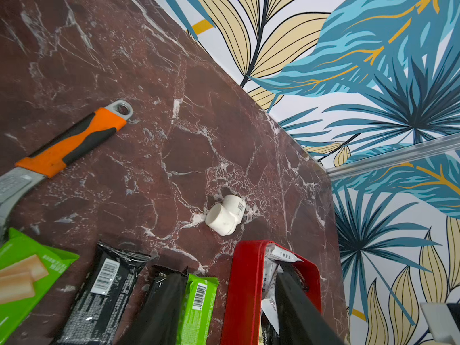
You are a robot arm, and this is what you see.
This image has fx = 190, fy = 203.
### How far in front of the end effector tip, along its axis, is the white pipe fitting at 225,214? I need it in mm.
Approximately 159 mm.

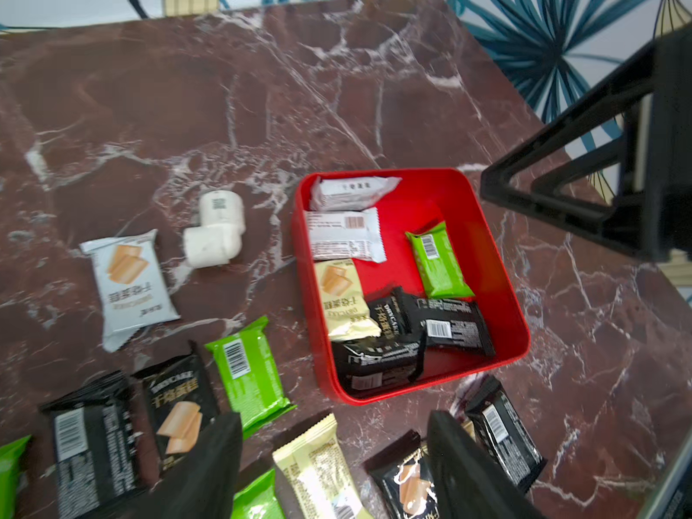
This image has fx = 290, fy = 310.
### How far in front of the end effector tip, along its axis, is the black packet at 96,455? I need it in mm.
Approximately 57 mm.

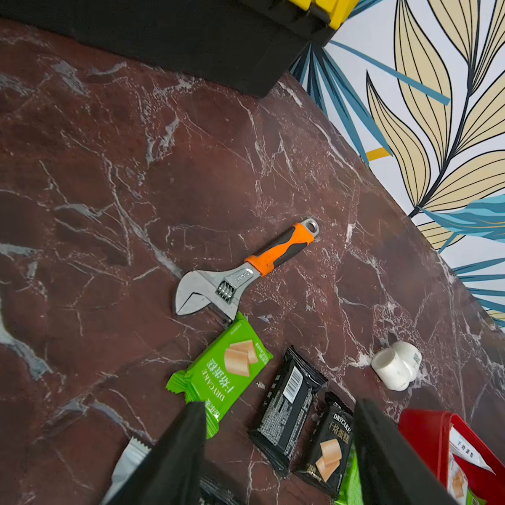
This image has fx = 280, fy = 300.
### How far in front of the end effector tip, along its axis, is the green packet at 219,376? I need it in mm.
Approximately 97 mm.

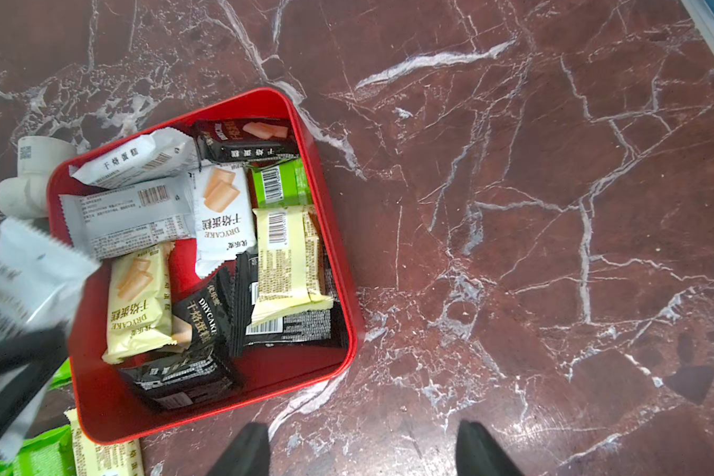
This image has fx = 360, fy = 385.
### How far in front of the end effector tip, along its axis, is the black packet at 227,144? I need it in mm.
Approximately 170 mm.

